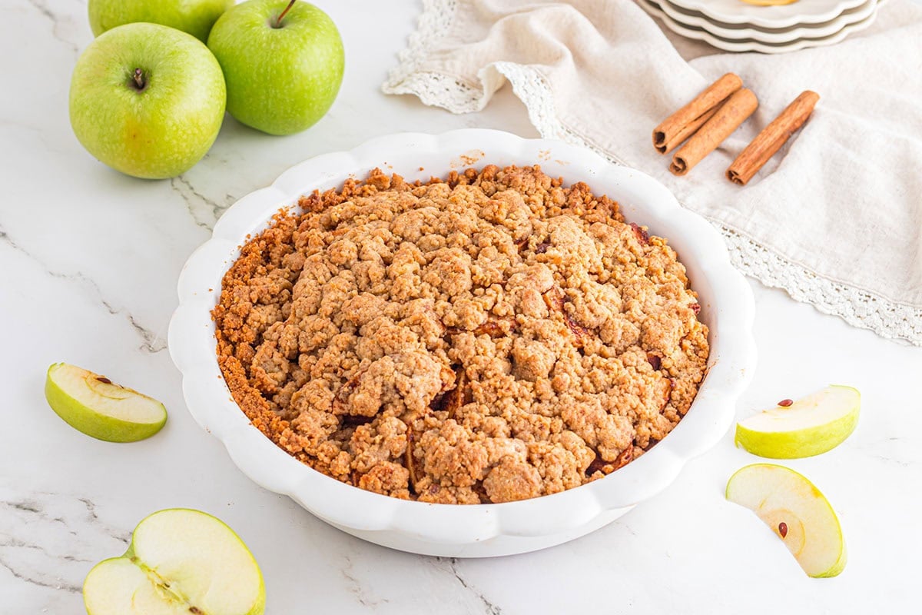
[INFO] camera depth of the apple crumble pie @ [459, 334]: 614 mm.
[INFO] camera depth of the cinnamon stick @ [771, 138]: 775 mm.
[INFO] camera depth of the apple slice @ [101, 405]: 636 mm.
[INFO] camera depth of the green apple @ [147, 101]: 708 mm.
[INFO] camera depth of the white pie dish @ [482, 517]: 556 mm.
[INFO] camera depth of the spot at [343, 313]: 622 mm.
